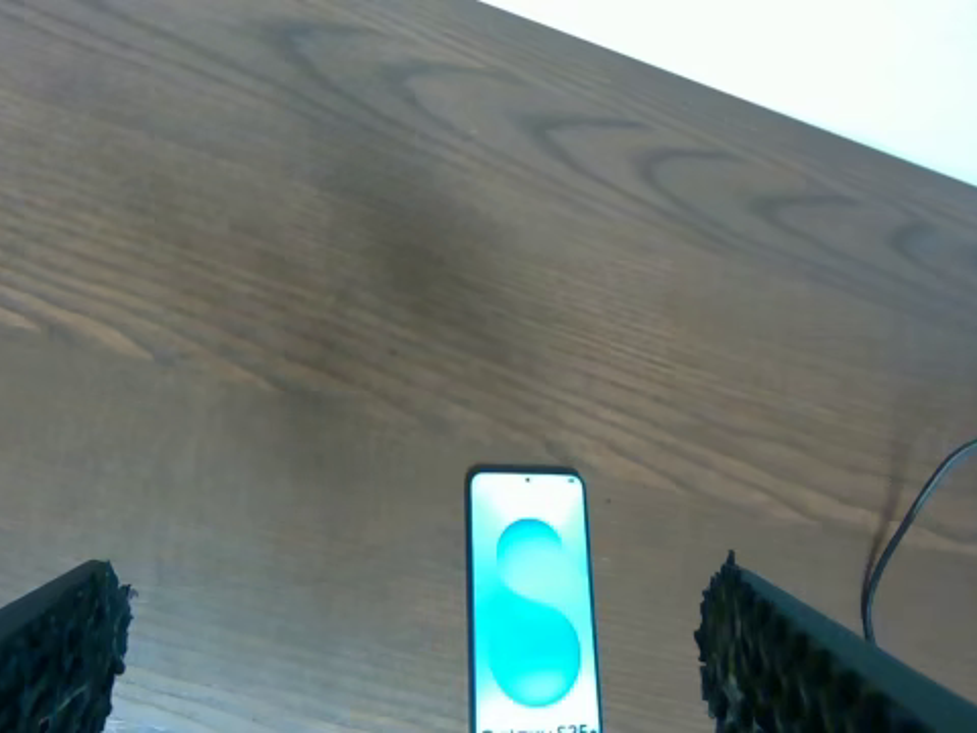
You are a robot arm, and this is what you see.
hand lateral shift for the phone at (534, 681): Right 2.5 in.
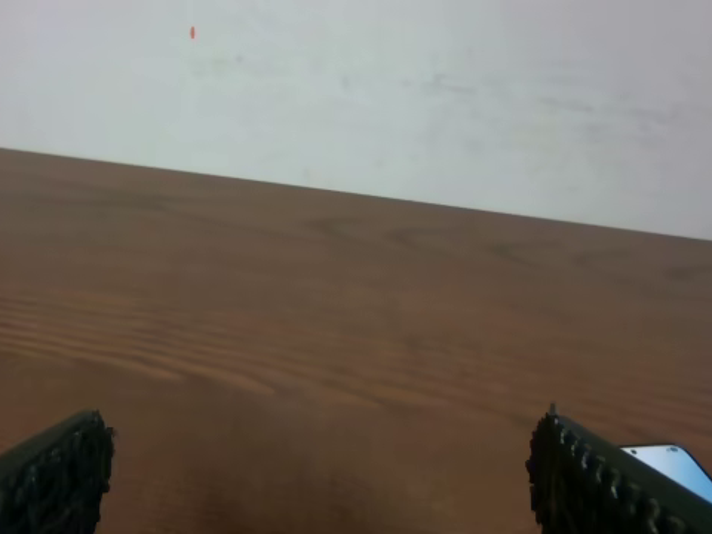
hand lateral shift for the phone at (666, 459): Right 8.3 in.
